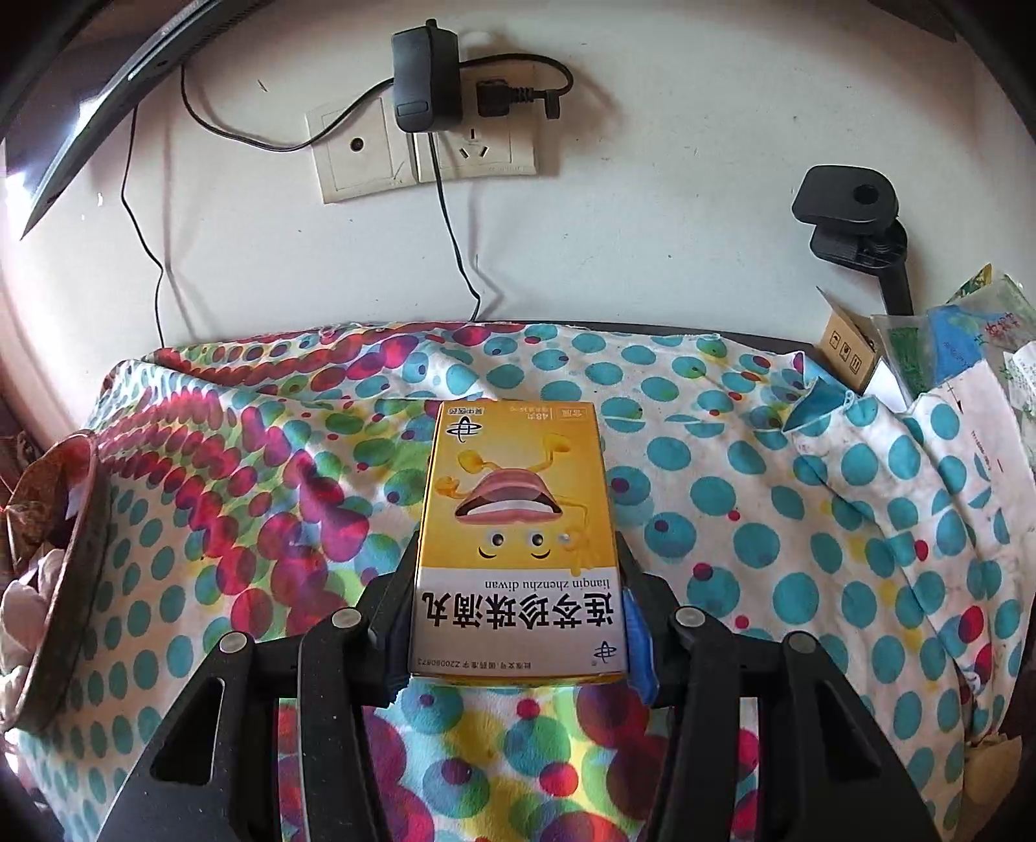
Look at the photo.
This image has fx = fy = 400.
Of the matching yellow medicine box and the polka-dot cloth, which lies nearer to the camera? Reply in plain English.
The nearer one is the matching yellow medicine box.

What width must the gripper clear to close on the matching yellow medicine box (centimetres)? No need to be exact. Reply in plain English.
About 5 centimetres.

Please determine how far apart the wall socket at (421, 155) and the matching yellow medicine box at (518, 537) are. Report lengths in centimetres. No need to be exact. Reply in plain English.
It's about 26 centimetres.

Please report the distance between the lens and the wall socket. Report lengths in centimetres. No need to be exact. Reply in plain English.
It's about 22 centimetres away.

